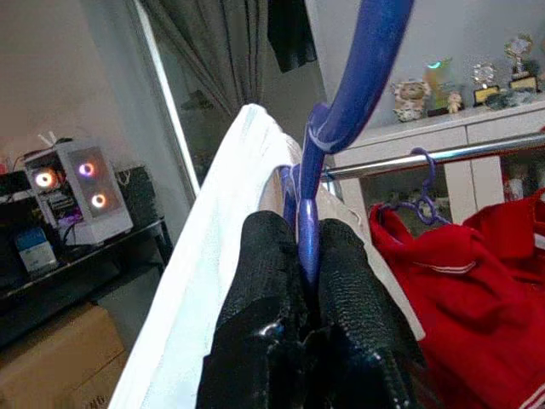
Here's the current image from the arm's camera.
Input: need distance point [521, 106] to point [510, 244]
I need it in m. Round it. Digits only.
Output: 0.60
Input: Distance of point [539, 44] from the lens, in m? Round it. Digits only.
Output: 1.06
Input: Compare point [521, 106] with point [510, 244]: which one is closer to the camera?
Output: point [510, 244]
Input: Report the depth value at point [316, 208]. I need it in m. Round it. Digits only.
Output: 0.08
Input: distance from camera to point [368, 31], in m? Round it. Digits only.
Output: 0.05
